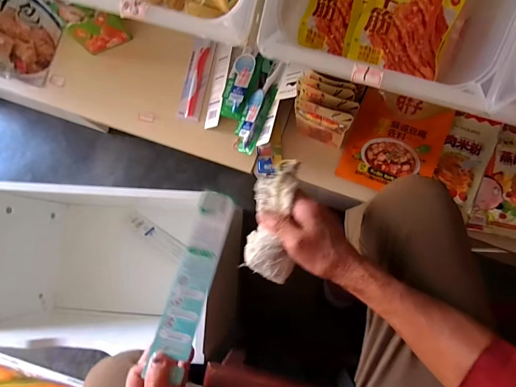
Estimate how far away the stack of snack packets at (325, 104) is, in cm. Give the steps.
Endpoints: (296, 85), (359, 106)
Physical size ≈ 9.8 cm
Size in pixels = √((359 − 296)² + (106 − 85)²) = 66 px
Focal length ≈ 330 px
Distance = focal length × physical size / size in pixels = 330 × 9.8 / 66 = 49.0 cm
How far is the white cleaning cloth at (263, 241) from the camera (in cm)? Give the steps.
Endpoints: (283, 160), (276, 284)
Physical size ≈ 14.0 cm
Size in pixels = √((283 − 276)² + (284 − 160)²) = 124 px
Distance = focal length × physical size / size in pixels = 330 × 14.0 / 124 = 37.3 cm
